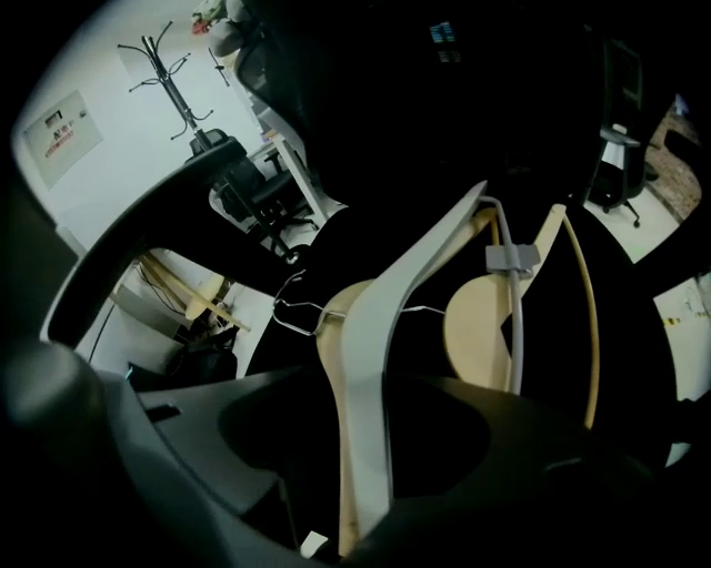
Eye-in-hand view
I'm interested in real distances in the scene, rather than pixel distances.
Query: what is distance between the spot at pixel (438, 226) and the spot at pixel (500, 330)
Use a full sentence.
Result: The distance from the spot at pixel (438, 226) to the spot at pixel (500, 330) is 11.1 cm.
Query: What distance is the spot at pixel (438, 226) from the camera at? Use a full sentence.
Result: From where the picture was taken, the spot at pixel (438, 226) is about 15.6 cm away.
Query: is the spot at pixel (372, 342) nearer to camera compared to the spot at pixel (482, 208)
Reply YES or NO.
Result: YES
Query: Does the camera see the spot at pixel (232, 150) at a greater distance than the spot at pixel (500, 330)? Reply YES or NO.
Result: YES
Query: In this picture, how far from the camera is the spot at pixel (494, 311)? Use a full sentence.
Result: From the viewpoint of this photo, the spot at pixel (494, 311) is 10.6 cm away.
